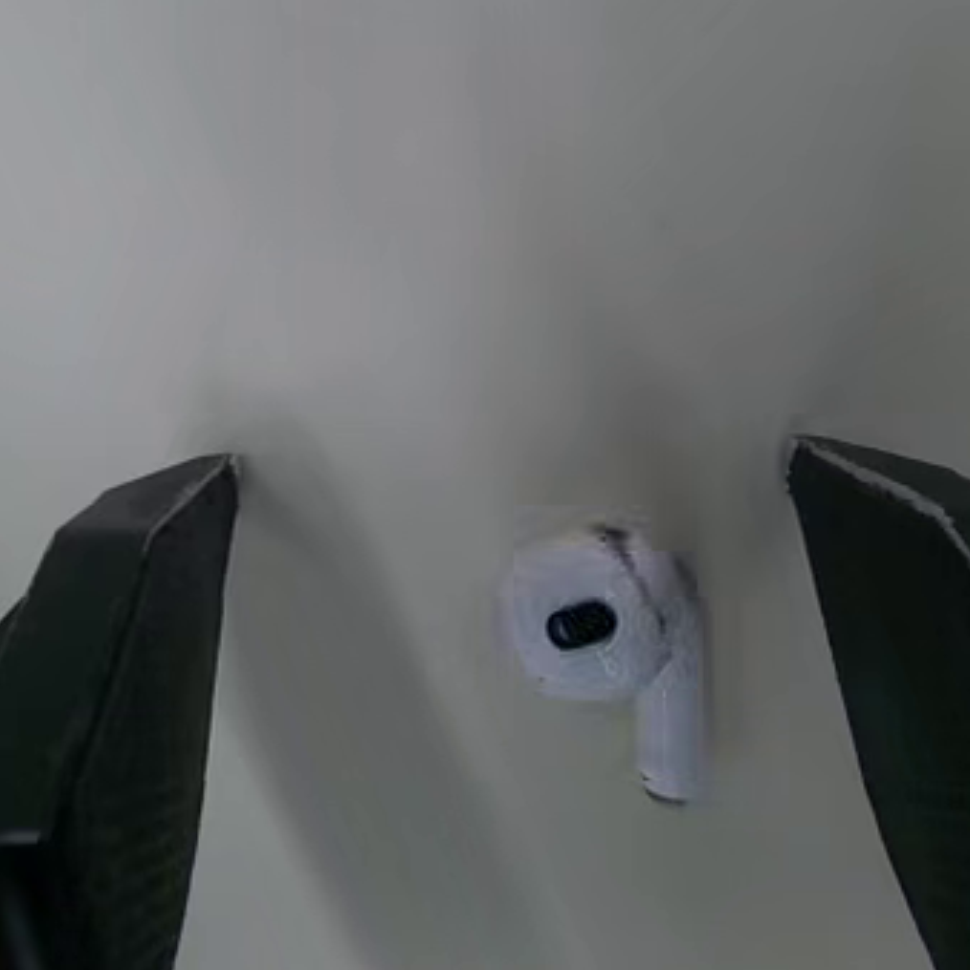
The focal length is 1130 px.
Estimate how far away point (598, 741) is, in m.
0.108
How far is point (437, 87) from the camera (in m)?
0.091
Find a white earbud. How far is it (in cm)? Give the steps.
Location: (604, 624)
Edge pixels: (585, 698), (691, 589)
Apparent span = sqrt((691 - 585)^2 + (698 - 589)^2) = 152 px
Real span ≈ 1.4 cm
Depth = focal length * real span / apparent span = 1130 * 1.4 / 152 = 10.4 cm
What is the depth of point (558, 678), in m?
0.103
